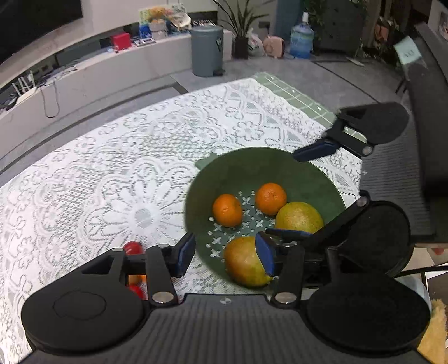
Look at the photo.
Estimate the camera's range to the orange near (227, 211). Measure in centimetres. The orange near (227, 211) sits about 27 cm away.
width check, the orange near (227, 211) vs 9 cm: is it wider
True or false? false
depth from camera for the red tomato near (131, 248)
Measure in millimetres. I'd say 249 mm.
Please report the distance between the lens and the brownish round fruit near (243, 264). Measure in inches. Estimated at 8 in.
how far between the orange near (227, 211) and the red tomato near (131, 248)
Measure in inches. 5 in
